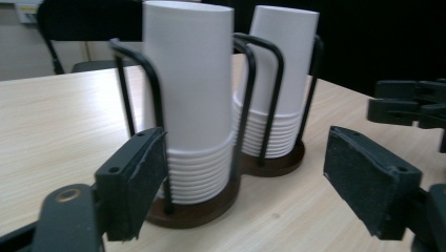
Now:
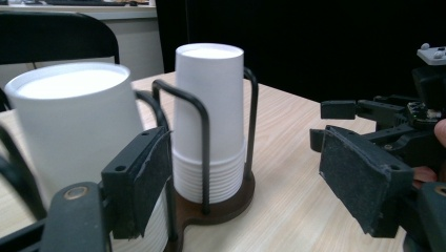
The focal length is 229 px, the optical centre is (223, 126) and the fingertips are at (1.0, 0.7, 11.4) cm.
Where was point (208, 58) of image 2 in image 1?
[288, 11]
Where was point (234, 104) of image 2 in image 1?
[304, 60]
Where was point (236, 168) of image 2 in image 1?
[294, 126]
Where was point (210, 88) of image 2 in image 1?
[287, 39]
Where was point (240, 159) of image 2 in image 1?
[299, 118]
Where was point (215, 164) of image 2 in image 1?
[279, 116]
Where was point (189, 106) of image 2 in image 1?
[267, 55]
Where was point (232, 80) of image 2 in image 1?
[307, 35]
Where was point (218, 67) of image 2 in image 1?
[296, 21]
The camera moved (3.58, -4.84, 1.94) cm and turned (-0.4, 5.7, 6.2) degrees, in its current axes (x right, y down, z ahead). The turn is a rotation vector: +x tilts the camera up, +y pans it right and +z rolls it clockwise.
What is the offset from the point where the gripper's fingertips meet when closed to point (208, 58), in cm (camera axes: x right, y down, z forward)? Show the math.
Match in image 1: (288, 11)
Lens distortion: small
With the camera's turn undone = (288, 11) rotated by (0.4, -5.7, -6.2) degrees = (252, 6)
Disparity in y = 6 - 58 = -52 px
Pixels from centre = 6 - 126 = -120 px
Depth = (focal length * move down - pixels from centre * move ahead) / disparity = (229 * (-4.84) - (-120) * 1.94) / (-52) = (-1108.36 - (-232.8)) / (-52) = -875.56 / (-52) = 16.8 cm
Right of the camera = (x - centre x) * depth / focal length = (208 - 223) * 16.8 / 229 = -1.1 cm
Down from the camera = (y - centre y) * depth / focal length = (58 - 126) * 16.8 / 229 = -5.0 cm
Offset = (right, down, depth) - fingertips = (-1.1, -5.0, 16.8) - (1.0, 0.7, 11.4) = (-2.1, -5.7, 5.4) cm
Between the fingers? no
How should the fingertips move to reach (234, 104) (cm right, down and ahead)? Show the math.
Match in image 1: (304, 60)
Lens distortion: small
With the camera's turn undone = (304, 60) rotated by (0.4, -5.7, -6.2) degrees = (272, 53)
Disparity in y = 53 - 104 = -51 px
Pixels from centre = 53 - 126 = -73 px
Depth = (focal length * move down - pixels from centre * move ahead) / disparity = (229 * (-4.84) - (-73) * 1.94) / (-51) = (-1108.36 - (-141.62)) / (-51) = -966.74 / (-51) = 19.0 cm
Right of the camera = (x - centre x) * depth / focal length = (234 - 223) * 19.0 / 229 = 0.9 cm
Down from the camera = (y - centre y) * depth / focal length = (104 - 126) * 19.0 / 229 = -1.8 cm
Offset = (right, down, depth) - fingertips = (0.9, -1.8, 19.0) - (1.0, 0.7, 11.4) = (-0.1, -2.5, 7.6) cm
Between the fingers? no
